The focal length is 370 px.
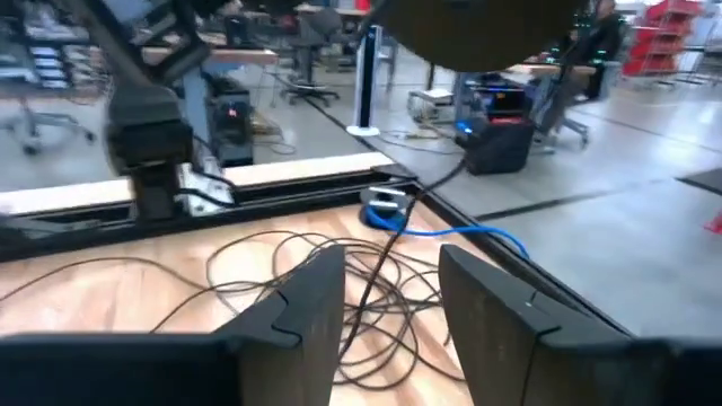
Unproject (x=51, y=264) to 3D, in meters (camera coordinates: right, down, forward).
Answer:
(-0.331, 0.069, 0.387)

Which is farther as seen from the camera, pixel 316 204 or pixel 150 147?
pixel 316 204

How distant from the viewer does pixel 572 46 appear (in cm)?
293.6

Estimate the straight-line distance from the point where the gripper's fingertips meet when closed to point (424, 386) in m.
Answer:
0.23

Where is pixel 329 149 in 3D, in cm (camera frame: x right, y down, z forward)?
(-24.4, -41.9, 299.9)

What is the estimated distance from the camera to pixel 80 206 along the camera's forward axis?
458 millimetres

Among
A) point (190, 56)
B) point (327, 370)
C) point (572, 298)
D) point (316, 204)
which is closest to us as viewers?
point (327, 370)

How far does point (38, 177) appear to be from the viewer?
7.352 ft

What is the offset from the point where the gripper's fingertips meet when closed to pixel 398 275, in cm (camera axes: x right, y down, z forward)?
(3.3, 6.6, 30.0)

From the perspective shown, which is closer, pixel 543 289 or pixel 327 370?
pixel 327 370

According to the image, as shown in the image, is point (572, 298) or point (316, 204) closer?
point (572, 298)

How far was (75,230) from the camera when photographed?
1.346 feet

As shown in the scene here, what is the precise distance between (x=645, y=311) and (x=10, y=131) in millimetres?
4209

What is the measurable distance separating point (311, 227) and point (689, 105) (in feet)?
21.30

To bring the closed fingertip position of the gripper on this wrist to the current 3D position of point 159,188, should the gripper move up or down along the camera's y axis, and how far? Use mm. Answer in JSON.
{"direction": "up", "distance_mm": 32}

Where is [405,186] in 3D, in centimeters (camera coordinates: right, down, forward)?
(7.3, -2.2, 58.1)

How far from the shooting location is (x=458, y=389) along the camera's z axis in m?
0.29

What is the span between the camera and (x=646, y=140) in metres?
3.72

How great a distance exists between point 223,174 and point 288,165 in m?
0.11

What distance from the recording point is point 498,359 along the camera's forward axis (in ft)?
0.23

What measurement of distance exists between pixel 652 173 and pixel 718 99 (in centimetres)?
321.5

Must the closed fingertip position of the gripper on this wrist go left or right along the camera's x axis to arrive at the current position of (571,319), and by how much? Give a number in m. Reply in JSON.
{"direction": "right", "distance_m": 0.026}

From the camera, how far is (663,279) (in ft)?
5.75

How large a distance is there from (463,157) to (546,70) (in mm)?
881

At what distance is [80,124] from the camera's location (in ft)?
9.91

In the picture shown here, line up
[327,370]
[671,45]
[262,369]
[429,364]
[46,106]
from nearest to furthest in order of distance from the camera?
[262,369]
[327,370]
[429,364]
[46,106]
[671,45]

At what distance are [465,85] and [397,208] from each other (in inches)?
131.20
